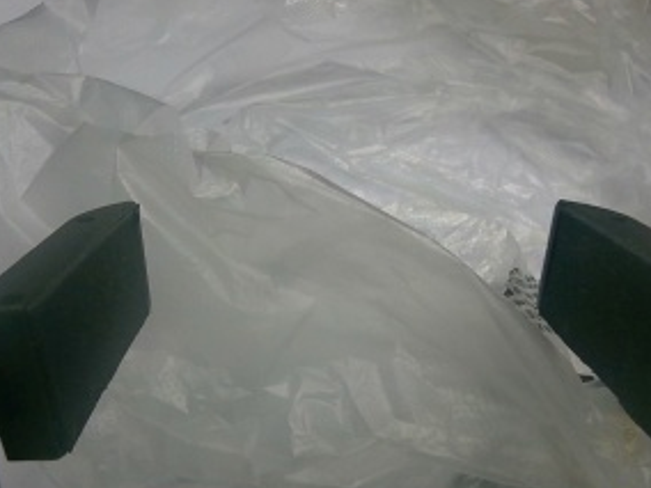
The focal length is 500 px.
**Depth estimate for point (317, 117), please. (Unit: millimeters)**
261 millimeters

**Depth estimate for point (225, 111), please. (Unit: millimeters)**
254 millimeters

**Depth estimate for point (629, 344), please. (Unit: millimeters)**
81 millimeters

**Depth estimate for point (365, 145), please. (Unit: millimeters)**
253 millimeters

